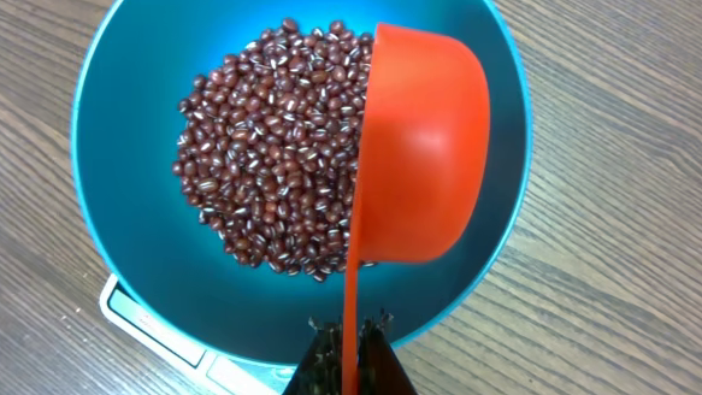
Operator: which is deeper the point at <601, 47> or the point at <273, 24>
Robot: The point at <601, 47>
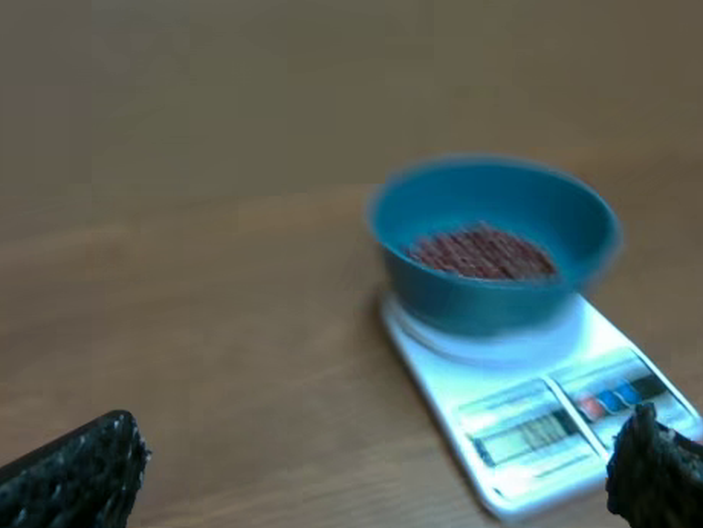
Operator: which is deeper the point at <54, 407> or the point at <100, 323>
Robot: The point at <100, 323>
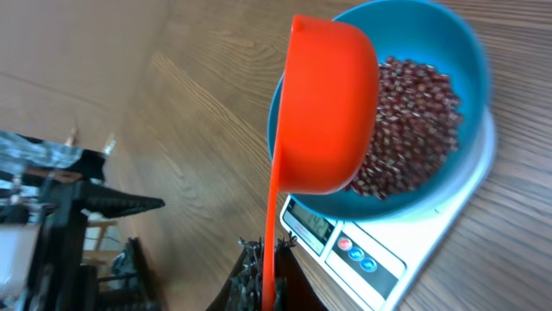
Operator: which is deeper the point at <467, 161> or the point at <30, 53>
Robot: The point at <30, 53>
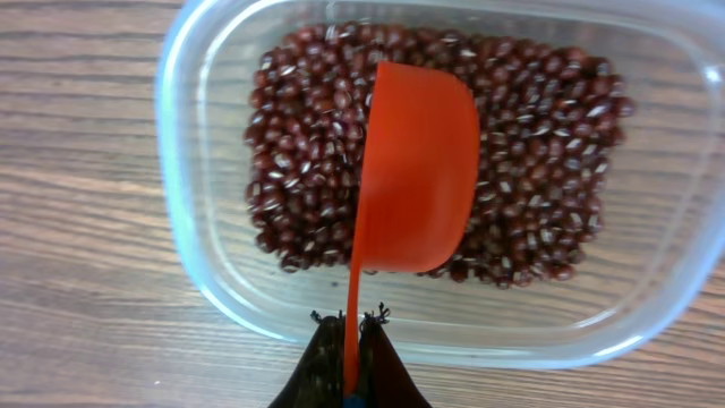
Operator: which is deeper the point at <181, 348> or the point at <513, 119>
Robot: The point at <181, 348>
